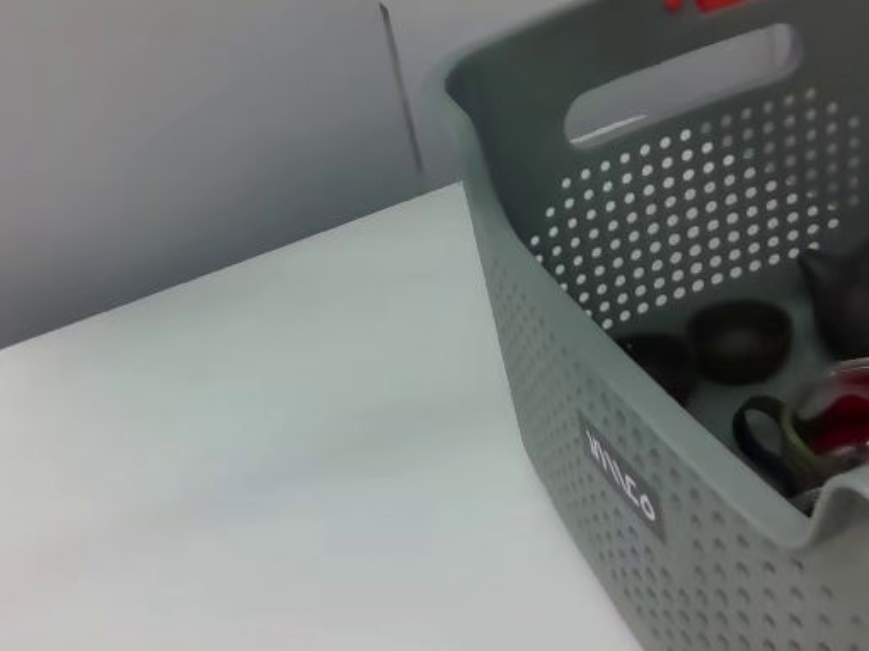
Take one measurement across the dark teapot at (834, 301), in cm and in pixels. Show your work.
Real span ~ 4.5 cm
Edge pixels: (834, 258), (834, 355)
Apparent span = 355 - 258 = 97 px
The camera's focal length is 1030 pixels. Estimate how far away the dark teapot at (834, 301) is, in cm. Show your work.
Depth = focal length * real span / apparent span = 1030 * 4.5 / 97 = 47.8 cm
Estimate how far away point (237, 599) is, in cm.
47.7
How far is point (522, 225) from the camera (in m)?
0.472
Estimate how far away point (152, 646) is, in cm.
46.8
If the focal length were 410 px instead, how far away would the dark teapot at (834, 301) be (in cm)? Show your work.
Depth = focal length * real span / apparent span = 410 * 4.5 / 97 = 19.0 cm
